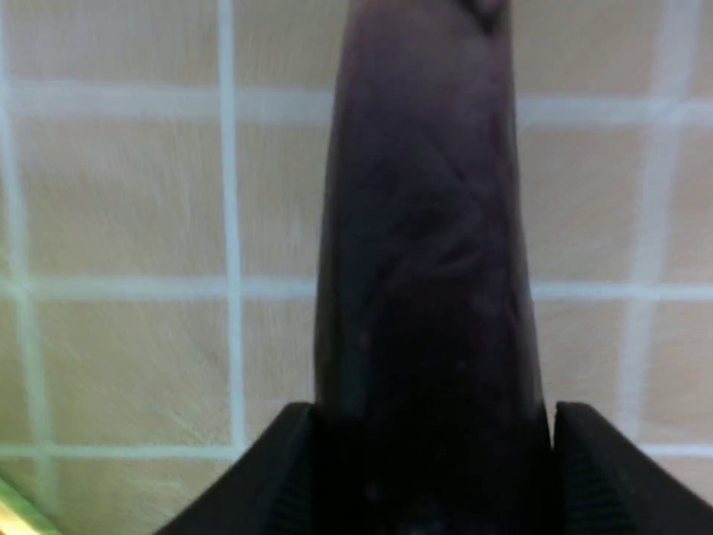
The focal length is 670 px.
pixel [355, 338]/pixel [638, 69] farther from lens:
pixel [638, 69]
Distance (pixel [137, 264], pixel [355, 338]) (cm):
6.5
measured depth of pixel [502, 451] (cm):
9.4
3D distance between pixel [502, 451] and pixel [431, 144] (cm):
4.5
